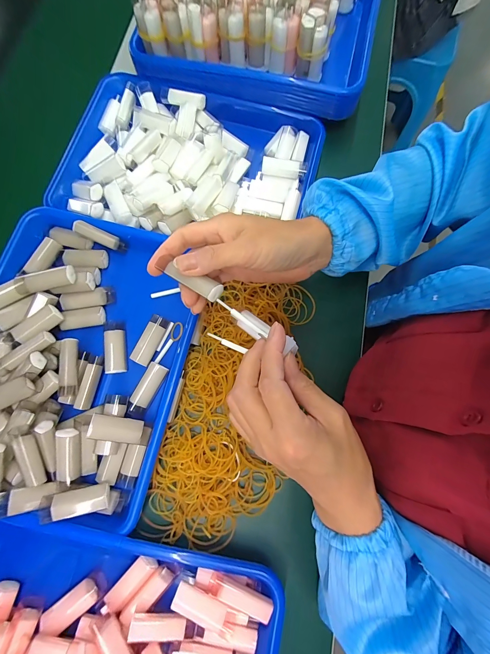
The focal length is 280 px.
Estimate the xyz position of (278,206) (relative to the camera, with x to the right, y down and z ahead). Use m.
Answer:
(0.044, -0.155, 0.355)

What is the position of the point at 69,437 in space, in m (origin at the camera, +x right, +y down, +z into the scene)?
(-0.173, 0.109, 0.272)

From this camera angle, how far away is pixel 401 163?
0.265m

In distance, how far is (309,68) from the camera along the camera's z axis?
370 mm

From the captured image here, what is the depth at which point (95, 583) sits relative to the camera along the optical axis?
10.88 inches

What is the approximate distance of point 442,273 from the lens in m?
0.215

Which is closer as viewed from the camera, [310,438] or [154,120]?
[310,438]

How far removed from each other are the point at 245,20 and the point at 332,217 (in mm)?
323

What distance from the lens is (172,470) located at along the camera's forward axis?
0.302 meters

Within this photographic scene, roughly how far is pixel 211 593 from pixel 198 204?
0.398 m

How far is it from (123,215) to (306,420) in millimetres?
322

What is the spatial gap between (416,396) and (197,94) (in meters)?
0.458

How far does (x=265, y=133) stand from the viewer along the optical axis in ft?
1.359

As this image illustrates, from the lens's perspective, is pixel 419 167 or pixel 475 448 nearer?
pixel 475 448

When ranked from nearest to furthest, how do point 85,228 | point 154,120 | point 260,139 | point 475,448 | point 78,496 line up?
point 475,448 → point 78,496 → point 85,228 → point 154,120 → point 260,139

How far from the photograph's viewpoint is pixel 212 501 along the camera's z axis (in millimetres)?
292

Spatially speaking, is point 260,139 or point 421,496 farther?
point 260,139

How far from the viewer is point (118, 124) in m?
0.392

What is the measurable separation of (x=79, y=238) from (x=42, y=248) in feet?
0.141

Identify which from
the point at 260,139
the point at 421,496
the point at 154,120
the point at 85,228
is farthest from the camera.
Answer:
the point at 260,139

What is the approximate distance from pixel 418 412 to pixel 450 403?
23 mm

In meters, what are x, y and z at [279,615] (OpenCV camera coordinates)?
(0.031, 0.264, 0.252)

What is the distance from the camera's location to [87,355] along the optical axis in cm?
32.3
